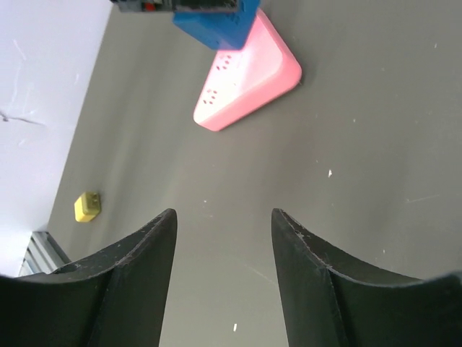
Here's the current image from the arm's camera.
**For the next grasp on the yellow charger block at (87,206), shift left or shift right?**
That's left.

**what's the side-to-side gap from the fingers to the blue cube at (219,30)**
About 0.7 cm to the left, I think.

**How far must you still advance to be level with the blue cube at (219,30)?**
20.5 cm more.

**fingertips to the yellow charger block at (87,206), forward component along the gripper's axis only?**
Close to 19.6 cm.

